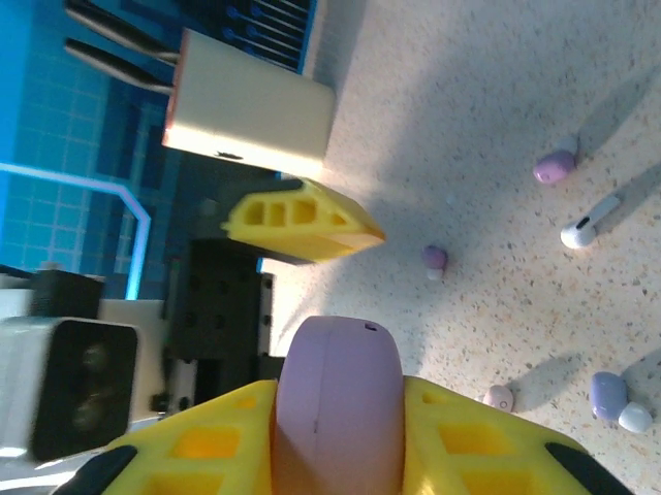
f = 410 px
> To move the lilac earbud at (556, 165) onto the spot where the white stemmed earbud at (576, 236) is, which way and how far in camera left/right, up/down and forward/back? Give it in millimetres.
1 mm to the right, then 40 mm down, then 17 mm back.
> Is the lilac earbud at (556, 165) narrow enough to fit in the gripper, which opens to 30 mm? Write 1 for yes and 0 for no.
1
